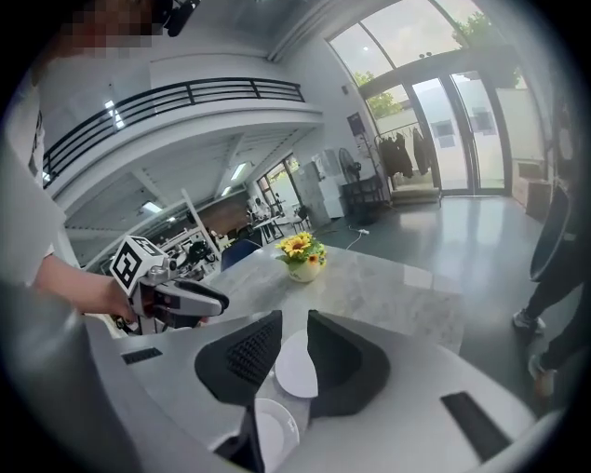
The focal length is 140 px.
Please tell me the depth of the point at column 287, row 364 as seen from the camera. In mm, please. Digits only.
235

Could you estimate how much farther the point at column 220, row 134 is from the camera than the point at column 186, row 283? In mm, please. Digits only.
1584

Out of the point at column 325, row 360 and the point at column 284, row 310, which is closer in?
point at column 325, row 360

